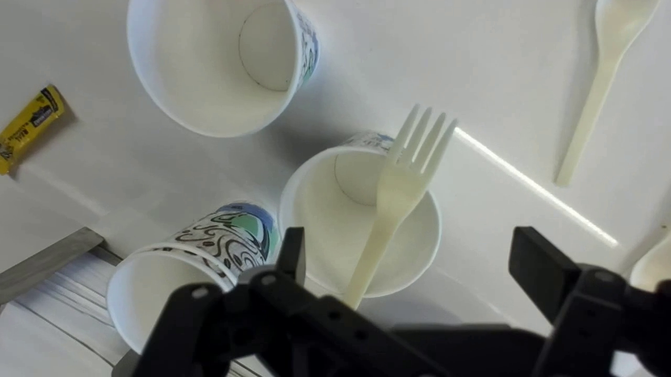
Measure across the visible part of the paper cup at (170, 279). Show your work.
Physical size: about 13.3 cm
Opposite edges: (112, 319), (269, 213)
Apparent size = sqrt((269 - 112)^2 + (319 - 213)^2) = 189 px
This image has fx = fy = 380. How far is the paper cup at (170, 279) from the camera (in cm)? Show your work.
Depth = focal length * physical size / apparent size = 380 * 13.3 / 189 = 26.7 cm
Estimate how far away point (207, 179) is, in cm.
33.8
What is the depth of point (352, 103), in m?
0.30
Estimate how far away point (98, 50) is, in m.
0.31
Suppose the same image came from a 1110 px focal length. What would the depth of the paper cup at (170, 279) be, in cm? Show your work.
Depth = focal length * physical size / apparent size = 1110 * 13.3 / 189 = 78.1 cm
